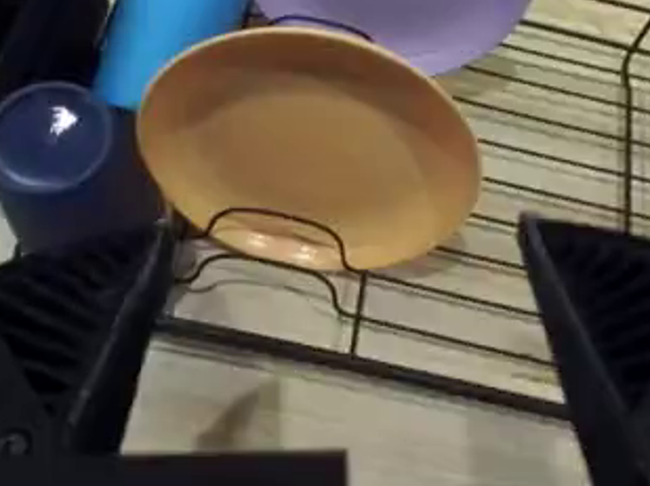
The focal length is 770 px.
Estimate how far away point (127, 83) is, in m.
0.422
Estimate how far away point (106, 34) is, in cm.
44.1
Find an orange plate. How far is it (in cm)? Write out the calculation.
Position in the image: (299, 127)
Edges: (145, 97), (479, 185)
Span in the image = √((479 - 145)² + (185 - 97)²) = 345 px
True span ≈ 17.1 cm
Depth = focal length × true span / span in the image = 770 × 17.1 / 345 = 38.2 cm
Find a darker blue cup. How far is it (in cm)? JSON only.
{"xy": [70, 186], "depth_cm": 29.8}
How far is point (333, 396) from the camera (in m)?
0.435
